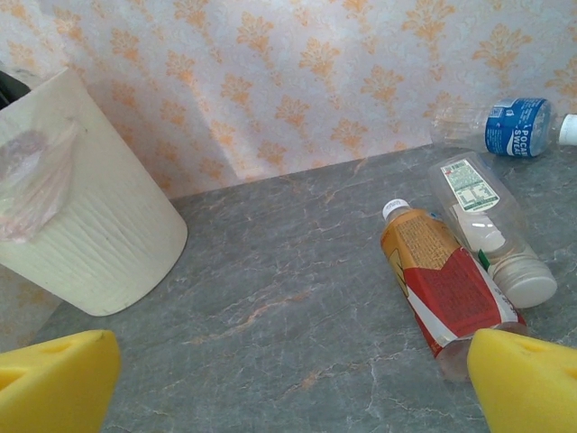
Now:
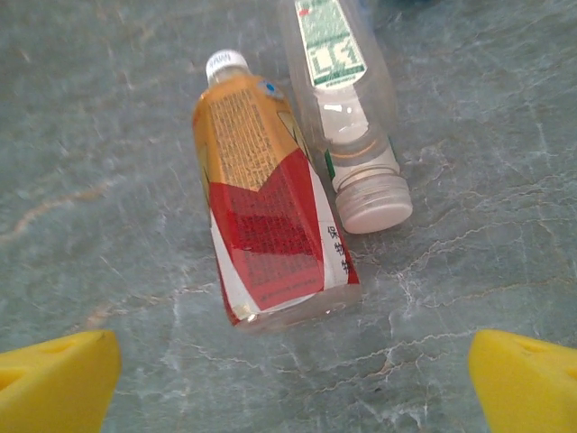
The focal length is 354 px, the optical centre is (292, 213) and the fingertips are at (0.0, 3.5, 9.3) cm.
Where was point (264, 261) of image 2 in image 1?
[454, 308]
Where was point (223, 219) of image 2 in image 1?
[418, 288]
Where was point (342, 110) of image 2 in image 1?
[485, 226]
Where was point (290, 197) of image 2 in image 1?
[464, 271]
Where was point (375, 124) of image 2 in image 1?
[513, 231]
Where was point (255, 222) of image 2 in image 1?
[443, 286]
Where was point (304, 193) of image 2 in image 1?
[472, 269]
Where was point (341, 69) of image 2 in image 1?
[481, 199]
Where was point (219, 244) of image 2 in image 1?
[417, 303]
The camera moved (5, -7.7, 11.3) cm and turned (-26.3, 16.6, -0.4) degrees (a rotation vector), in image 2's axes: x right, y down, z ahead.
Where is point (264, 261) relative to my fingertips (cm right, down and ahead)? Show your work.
Match in image 1: (454, 308)
Lens distortion: small
Without the rotation = (454, 308) rotated by (26.3, -16.6, 0.4) degrees = (339, 141)
Disparity in y = 141 - 261 = -120 px
Pixels from centre = 141 - 213 = -72 px
Depth = (focal length * move down - pixels from centre * move ahead) / disparity = (354 * (-7.7) - (-72) * 11.3) / (-120) = (-2725.8 - (-813.6)) / (-120) = -1912.2 / (-120) = 15.9 cm
Right of the camera = (x - centre x) * depth / focal length = (264 - 292) * 15.9 / 354 = -1.3 cm
Down from the camera = (y - centre y) * depth / focal length = (261 - 213) * 15.9 / 354 = 2.2 cm
Offset = (right, down, depth) - fingertips = (-1.3, 2.2, 15.9) - (0.0, 3.5, 9.3) = (-1.3, -1.3, 6.6) cm
Would closing now pinch that exact spot? no
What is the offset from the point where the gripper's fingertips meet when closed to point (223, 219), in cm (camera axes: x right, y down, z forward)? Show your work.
Match in image 1: (418, 288)
Lens distortion: small
Without the rotation = (418, 288) rotated by (26.3, -16.6, 0.4) degrees = (310, 122)
Disparity in y = 122 - 219 = -97 px
Pixels from centre = 122 - 213 = -91 px
Depth = (focal length * move down - pixels from centre * move ahead) / disparity = (354 * (-7.7) - (-91) * 11.3) / (-97) = (-2725.8 - (-1028.3)) / (-97) = -1697.5 / (-97) = 17.5 cm
Right of the camera = (x - centre x) * depth / focal length = (223 - 292) * 17.5 / 354 = -3.4 cm
Down from the camera = (y - centre y) * depth / focal length = (219 - 213) * 17.5 / 354 = 0.3 cm
Offset = (right, down, depth) - fingertips = (-3.4, 0.3, 17.5) - (0.0, 3.5, 9.3) = (-3.4, -3.2, 8.2) cm
Would closing now pinch that exact spot? no
